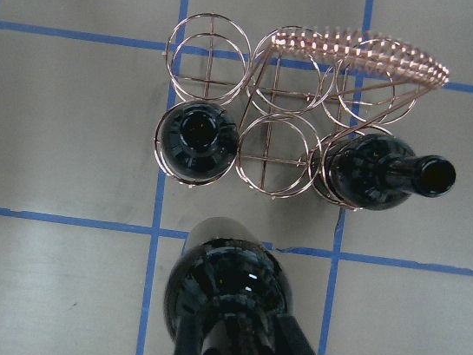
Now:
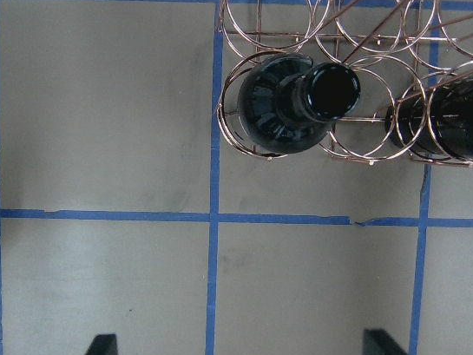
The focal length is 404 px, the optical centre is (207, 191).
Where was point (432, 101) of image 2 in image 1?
[327, 153]
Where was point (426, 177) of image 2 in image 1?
[341, 217]
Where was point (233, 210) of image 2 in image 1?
[172, 227]
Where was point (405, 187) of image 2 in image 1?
[322, 223]
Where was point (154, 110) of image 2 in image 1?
[114, 135]
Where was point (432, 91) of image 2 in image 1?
[327, 145]
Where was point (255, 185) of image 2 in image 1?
[193, 207]
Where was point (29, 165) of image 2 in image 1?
[2, 169]
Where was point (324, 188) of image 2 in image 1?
[252, 216]
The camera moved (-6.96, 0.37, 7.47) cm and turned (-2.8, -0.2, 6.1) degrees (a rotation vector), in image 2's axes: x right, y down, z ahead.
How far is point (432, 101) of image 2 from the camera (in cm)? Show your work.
In image 1: (327, 153)
Lens distortion: small
Corrected for the turn = (327, 153) rotated by (2.8, 0.2, -6.1) degrees = (324, 120)
Parallax in x = 324 - 432 = -108 px
Pixels from centre = 324 - 207 = 117 px
Depth = (focal length × move right - pixels from centre × move ahead) / parallax = (404 × (-6.96) - 117 × 7.47) / (-108) = (-2811.84 - 873.99) / (-108) = -3685.83 / (-108) = 34.1 cm
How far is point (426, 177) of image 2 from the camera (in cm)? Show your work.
In image 1: (341, 217)
Lens distortion: small
Corrected for the turn = (341, 217) rotated by (2.8, 0.2, -6.1) degrees = (343, 183)
Parallax in x = 343 - 426 = -83 px
Pixels from centre = 343 - 207 = 136 px
Depth = (focal length × move right - pixels from centre × move ahead) / parallax = (404 × (-6.96) - 136 × 7.47) / (-83) = (-2811.84 - 1015.92) / (-83) = -3827.76 / (-83) = 46.1 cm
